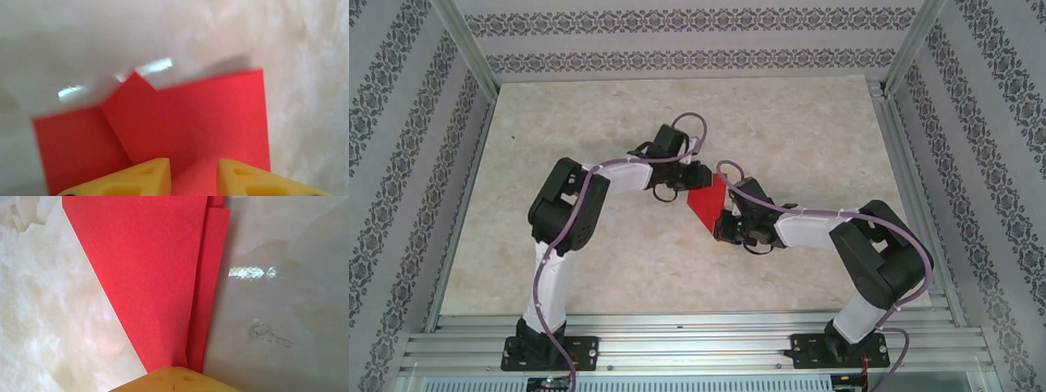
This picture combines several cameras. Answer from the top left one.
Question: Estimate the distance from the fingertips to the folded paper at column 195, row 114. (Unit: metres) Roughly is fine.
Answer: 0.02 m.

